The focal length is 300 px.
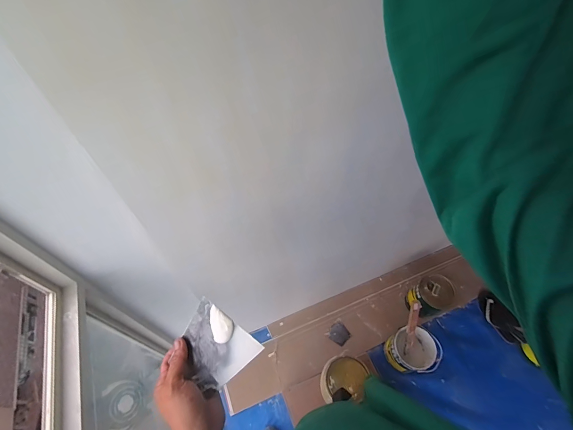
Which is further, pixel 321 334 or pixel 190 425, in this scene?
pixel 321 334

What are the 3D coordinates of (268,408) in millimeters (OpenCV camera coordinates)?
(-80, 848, 1329)

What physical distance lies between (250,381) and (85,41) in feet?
4.576

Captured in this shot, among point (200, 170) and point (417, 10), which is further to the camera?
point (200, 170)

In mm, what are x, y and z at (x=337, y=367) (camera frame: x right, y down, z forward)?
(182, 545, 1078)

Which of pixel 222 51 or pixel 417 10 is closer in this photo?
pixel 417 10

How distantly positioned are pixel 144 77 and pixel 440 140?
40.8 cm

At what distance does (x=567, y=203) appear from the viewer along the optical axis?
14.1 centimetres

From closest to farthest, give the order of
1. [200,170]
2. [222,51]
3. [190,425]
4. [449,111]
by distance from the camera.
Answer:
[449,111]
[190,425]
[222,51]
[200,170]

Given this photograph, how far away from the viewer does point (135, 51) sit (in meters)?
0.405

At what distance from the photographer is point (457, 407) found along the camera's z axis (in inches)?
52.37

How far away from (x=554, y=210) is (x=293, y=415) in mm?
1270

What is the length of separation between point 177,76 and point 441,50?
39.1 cm

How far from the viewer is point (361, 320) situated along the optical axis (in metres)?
1.521

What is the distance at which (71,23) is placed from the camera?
0.353m

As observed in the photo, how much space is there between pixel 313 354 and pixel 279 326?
0.208 m

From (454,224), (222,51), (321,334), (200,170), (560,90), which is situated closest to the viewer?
(560,90)

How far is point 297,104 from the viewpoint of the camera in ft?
1.732

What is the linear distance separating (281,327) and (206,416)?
1171 millimetres

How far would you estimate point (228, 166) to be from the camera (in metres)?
0.576

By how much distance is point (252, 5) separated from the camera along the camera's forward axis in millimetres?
412

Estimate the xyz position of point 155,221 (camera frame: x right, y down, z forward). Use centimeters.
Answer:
(-26.7, 1.4, 61.7)

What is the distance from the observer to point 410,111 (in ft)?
0.631
